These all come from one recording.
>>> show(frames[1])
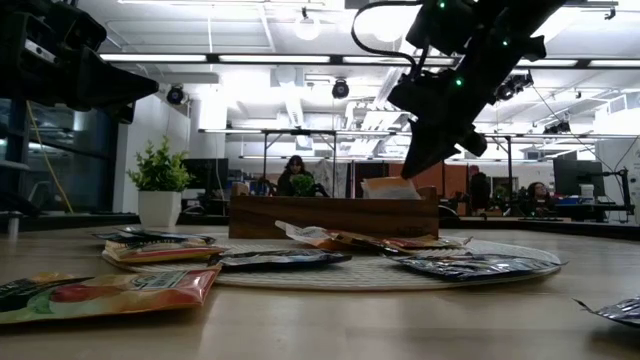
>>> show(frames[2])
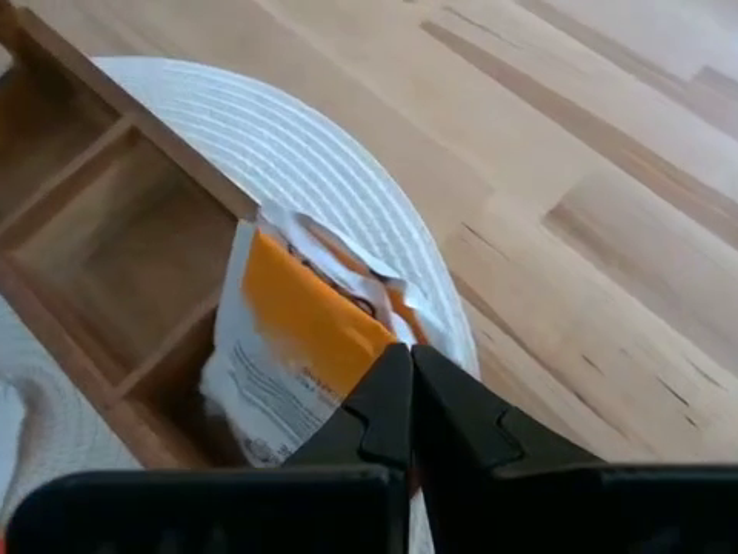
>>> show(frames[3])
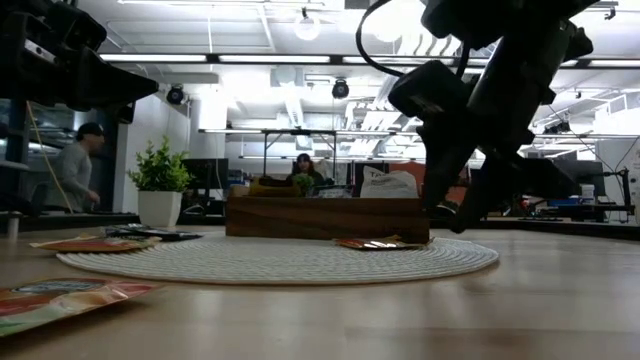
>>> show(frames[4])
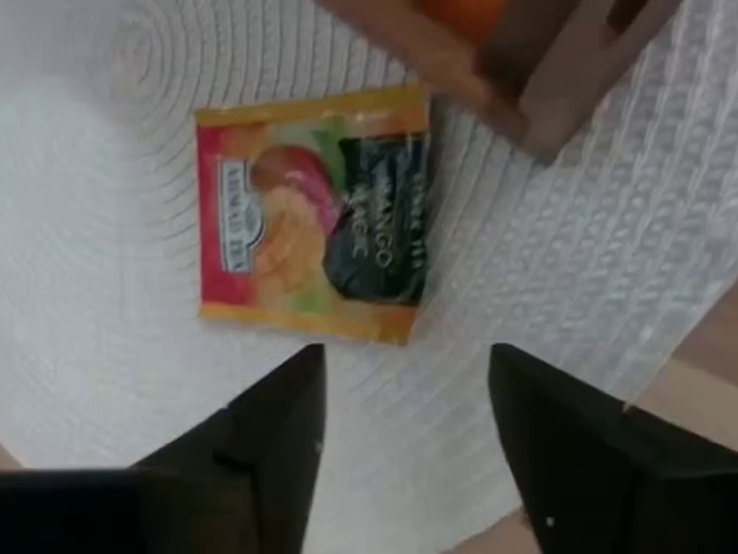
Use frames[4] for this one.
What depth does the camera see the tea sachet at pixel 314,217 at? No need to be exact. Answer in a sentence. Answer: The tea sachet at pixel 314,217 lies at roughly 5 inches from the camera.
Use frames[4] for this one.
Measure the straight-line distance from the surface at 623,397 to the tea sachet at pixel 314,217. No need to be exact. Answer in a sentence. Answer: The distance from the surface at 623,397 to the tea sachet at pixel 314,217 is 4 inches.
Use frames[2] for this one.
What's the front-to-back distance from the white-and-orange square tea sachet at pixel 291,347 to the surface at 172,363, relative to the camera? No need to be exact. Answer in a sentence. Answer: Depth-wise, the surface at 172,363 exceeds the white-and-orange square tea sachet at pixel 291,347 by 1 inch.
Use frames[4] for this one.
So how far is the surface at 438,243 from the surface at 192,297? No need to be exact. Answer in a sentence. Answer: The surface at 438,243 and the surface at 192,297 are 4 inches apart.
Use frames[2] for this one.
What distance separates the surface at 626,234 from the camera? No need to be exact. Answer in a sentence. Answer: The surface at 626,234 appears at a camera distance of 8 inches.
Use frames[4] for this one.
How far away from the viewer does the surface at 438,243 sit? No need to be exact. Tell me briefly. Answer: The depth of the surface at 438,243 is 5 inches.
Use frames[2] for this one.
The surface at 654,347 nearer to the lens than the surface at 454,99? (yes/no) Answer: Yes
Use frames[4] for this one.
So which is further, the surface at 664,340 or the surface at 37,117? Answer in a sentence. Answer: Ranking the surface at 664,340 and the surface at 37,117 by depth, the farther comes out as the surface at 37,117.
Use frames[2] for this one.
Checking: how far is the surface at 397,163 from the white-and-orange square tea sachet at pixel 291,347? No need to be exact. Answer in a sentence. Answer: Measured in 3D, the distance from the surface at 397,163 to the white-and-orange square tea sachet at pixel 291,347 is 5 inches.
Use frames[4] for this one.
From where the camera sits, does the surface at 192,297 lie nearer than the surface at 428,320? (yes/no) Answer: No
